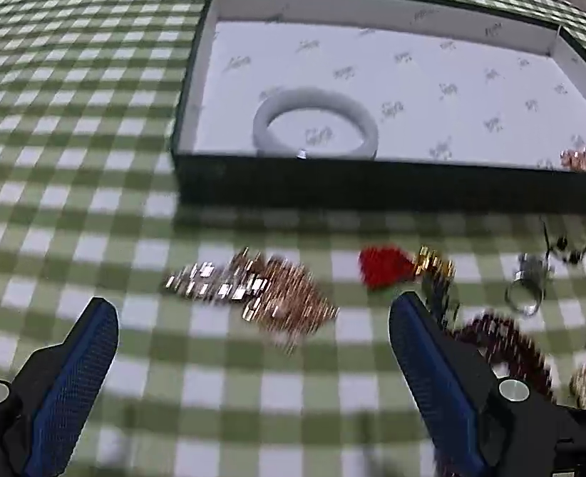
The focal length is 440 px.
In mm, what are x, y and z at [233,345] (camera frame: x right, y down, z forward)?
(-22, 42, 166)

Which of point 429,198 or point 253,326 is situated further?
point 429,198

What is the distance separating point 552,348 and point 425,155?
128 mm

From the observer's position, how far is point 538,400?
73mm

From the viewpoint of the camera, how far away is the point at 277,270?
7.28 inches

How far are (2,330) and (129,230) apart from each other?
0.076 metres

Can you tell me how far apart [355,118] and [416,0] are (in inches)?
6.44

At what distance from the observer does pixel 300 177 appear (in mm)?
191

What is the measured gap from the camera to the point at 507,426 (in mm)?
70

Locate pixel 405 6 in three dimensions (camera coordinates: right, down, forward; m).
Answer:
(0.100, -0.192, 0.324)

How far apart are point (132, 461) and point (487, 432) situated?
11.8 centimetres

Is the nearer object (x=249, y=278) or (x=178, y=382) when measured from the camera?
(x=178, y=382)

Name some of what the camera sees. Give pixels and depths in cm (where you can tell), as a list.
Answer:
- dark green tray (428,200): 20.8 cm
- silver ring (527,291)
- white bangle (315,125)
- bell (399,266): 18.7 cm

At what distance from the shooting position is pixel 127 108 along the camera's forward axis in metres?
0.248

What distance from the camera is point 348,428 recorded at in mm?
150

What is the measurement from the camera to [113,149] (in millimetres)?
225

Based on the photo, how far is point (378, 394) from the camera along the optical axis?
15.9 centimetres
